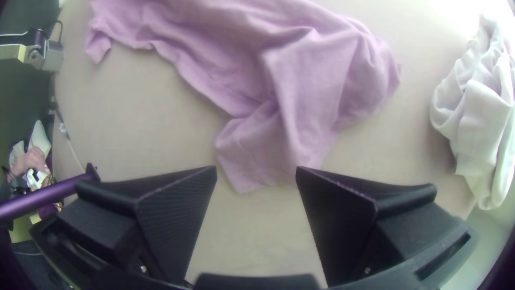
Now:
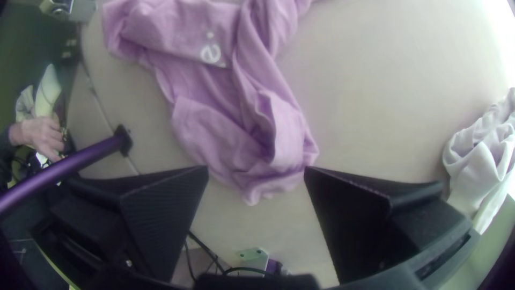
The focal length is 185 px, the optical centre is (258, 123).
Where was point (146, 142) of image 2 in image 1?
[109, 176]
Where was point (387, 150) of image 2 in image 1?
[352, 131]
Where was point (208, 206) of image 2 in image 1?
hidden
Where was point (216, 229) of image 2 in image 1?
[190, 262]
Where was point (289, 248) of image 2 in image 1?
[274, 275]
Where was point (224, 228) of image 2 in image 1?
[196, 260]
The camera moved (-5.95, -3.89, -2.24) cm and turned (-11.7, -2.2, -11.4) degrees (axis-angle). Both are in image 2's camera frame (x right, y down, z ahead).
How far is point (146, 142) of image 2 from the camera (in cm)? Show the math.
Match in image 1: (109, 176)
Lens distortion: too large to triangulate
Estimated depth ≈ 25.6 cm
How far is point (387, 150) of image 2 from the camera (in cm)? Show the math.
Match in image 1: (352, 131)
Lens distortion: too large to triangulate
Estimated depth ≈ 18.2 cm
